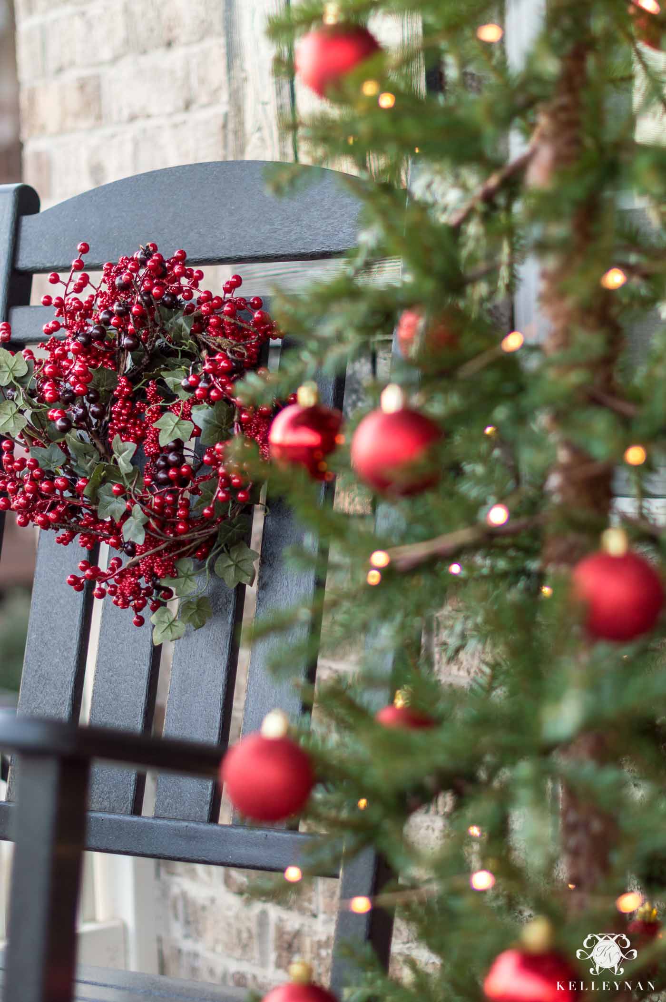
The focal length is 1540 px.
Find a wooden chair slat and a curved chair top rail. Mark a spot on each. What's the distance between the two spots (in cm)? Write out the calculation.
Wooden chair slat: at (284, 597), depth ~ 178.5 cm
Curved chair top rail: at (194, 218), depth ~ 186.8 cm
Difference in the image plane ~ 46.7 cm
Depth difference = 186.8 - 178.5 = 8.3 cm
Distance = sqrt(difference in the image plane**2 + depth difference**2) = sqrt(46.7**2 + 8.3**2) = 47.4 cm
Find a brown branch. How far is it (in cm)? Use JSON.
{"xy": [457, 541], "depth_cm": 131.1}
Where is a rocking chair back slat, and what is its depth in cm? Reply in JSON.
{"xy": [122, 703], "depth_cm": 188.0}
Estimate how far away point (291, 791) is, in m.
1.247
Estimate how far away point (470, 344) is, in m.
1.294
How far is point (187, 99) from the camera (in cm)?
232.2
